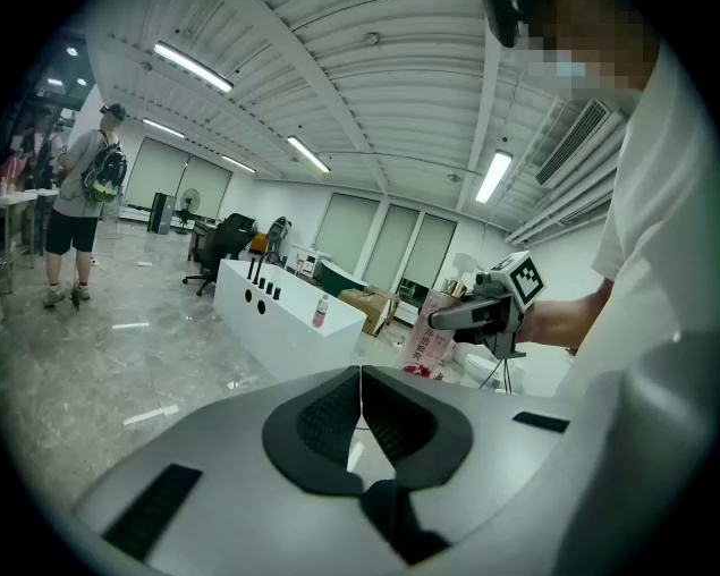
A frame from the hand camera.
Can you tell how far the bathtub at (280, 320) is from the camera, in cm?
109.6
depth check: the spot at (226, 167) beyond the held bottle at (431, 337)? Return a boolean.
true
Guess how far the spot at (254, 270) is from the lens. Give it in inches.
68.9
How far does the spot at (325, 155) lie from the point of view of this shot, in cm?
312.6
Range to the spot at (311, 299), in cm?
142.4
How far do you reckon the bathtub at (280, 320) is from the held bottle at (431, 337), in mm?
1077
